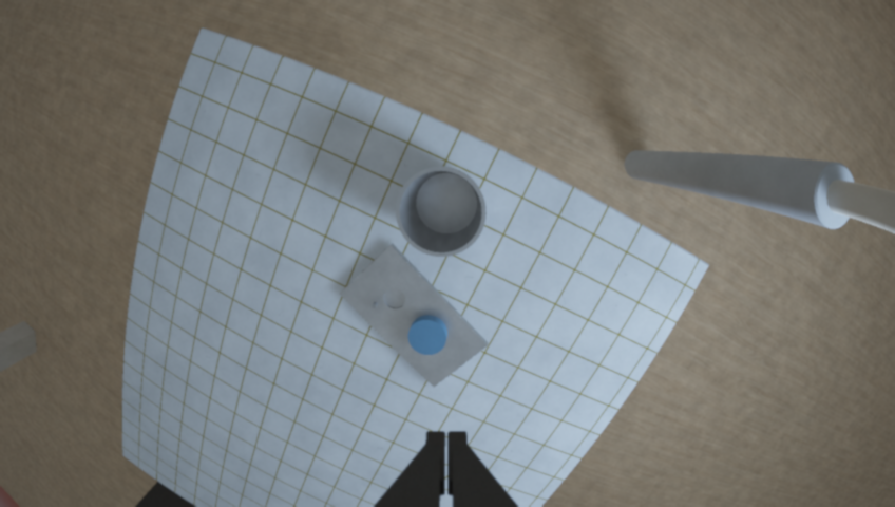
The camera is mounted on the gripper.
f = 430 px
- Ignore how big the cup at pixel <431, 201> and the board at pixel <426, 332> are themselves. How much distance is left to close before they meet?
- approx. 0.038 metres
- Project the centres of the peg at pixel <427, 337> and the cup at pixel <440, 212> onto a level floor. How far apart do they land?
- approx. 0.152 metres
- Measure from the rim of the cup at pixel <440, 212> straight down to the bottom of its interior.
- approx. 0.069 metres
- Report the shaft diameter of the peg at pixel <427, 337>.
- approx. 0.045 metres
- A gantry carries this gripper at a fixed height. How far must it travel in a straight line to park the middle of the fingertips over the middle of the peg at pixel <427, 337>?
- approx. 0.119 metres
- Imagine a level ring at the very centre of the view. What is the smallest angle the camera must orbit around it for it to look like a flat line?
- approx. 76 degrees
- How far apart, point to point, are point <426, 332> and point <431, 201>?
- approx. 0.148 metres
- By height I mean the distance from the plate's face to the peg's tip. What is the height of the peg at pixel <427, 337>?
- approx. 0.015 metres
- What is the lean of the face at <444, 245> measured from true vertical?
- approx. 4 degrees
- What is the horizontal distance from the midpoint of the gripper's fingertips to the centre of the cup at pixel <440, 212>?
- approx. 0.052 metres
